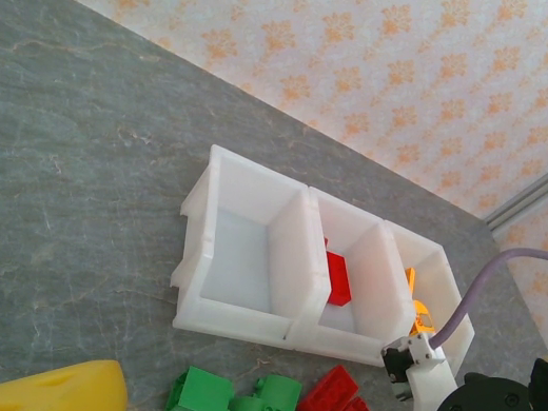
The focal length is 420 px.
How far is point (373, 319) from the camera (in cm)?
48.1
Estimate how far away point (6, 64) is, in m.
0.423
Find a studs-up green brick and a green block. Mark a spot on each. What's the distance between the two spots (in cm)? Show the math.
Studs-up green brick: at (280, 391), depth ~ 36.3 cm
Green block: at (199, 398), depth ~ 31.2 cm
Gap across the image ~ 5.9 cm
Depth gap = 36.3 - 31.2 = 5.1 cm
Straight-line distance = sqrt(gap across the image**2 + depth gap**2) = sqrt(5.9**2 + 5.1**2) = 7.8 cm
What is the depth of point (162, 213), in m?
0.433
